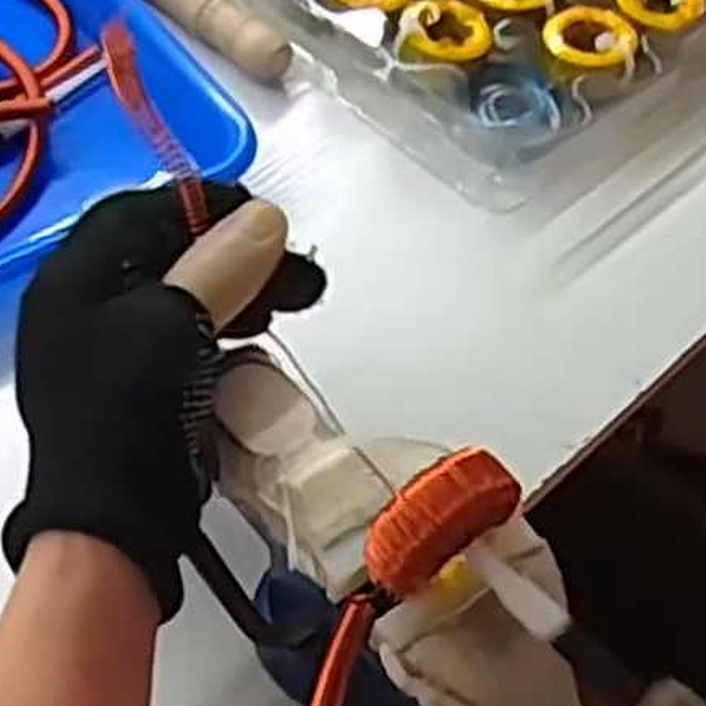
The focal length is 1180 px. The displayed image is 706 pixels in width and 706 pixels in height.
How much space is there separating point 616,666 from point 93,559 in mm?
693

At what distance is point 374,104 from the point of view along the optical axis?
0.54 meters

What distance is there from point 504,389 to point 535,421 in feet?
0.06

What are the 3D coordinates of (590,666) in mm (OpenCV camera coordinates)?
(185, 246, 918)

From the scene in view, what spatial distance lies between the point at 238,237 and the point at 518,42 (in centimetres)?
22.8

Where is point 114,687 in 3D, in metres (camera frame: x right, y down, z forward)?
(-0.064, 0.090, 0.306)

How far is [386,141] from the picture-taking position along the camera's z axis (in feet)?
1.78

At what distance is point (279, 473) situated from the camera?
350 mm

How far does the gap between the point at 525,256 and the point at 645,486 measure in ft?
1.60

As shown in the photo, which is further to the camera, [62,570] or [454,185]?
[454,185]

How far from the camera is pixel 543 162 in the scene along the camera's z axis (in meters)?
0.52

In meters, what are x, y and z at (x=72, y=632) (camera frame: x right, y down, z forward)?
(-0.073, 0.073, 0.298)

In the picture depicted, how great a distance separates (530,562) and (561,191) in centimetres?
23.7

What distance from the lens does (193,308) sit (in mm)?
340

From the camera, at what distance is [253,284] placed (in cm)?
36.5

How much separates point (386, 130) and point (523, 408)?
0.15 m

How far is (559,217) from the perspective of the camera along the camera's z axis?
51.4 centimetres

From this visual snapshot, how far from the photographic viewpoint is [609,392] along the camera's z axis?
468mm

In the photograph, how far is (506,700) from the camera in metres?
0.30
